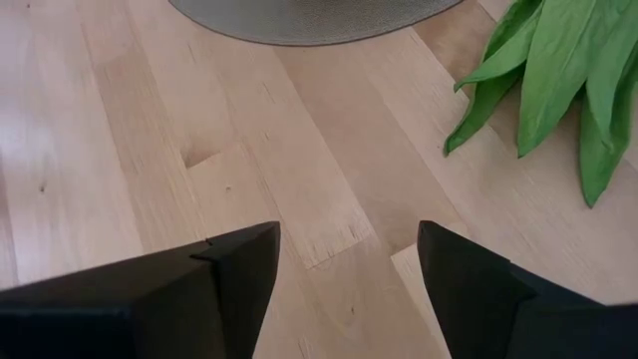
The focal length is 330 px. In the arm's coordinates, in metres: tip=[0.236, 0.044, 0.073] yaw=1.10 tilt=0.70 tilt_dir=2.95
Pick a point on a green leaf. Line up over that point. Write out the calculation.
Green leaf: pixel (576, 21)
Going straight down, the gripper lands at: (369, 254)
Offset right in the image ≈ 0.114 m
Offset up in the image ≈ 0.113 m
Image right, in the arm's axes = (cos(yaw), sin(yaw)) = (cos(1.10), sin(1.10)) = (0.454, 0.891)
Image up, in the arm's axes = (-sin(yaw), cos(yaw)) = (-0.891, 0.454)
Move = offset right × image right + offset up × image up = 0.114 × (0.454, 0.891) + 0.113 × (-0.891, 0.454) = (-0.049, 0.153) m
Goal = tip + move = (0.236, 0.044) + (-0.049, 0.153) = (0.187, 0.197) m
Distance to move = √((-0.049)² + 0.153²) = 0.161 m
Lined up to begin with (within 0.02 m)? 0.161 ≥ 0.02, so no
